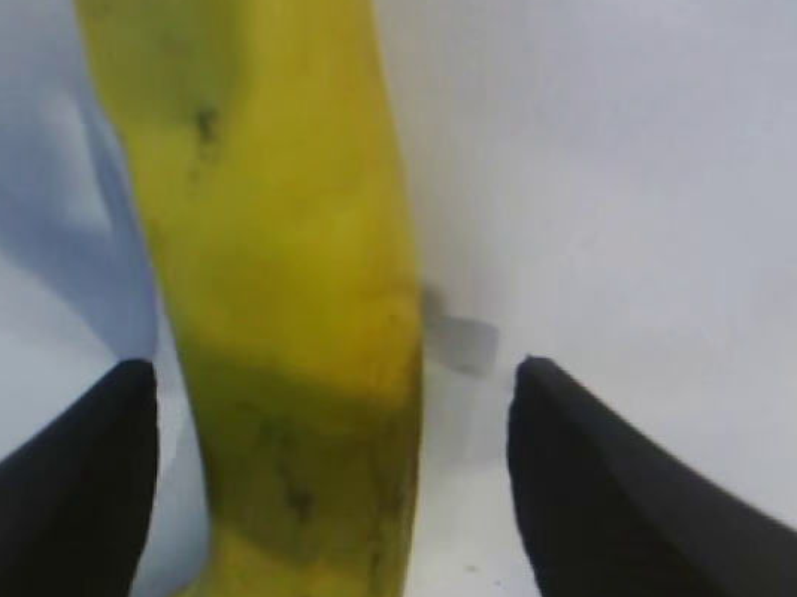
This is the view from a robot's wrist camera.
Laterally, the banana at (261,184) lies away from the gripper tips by 0.9 centimetres left.
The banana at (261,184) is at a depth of 8.2 centimetres.
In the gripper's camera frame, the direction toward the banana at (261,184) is up.
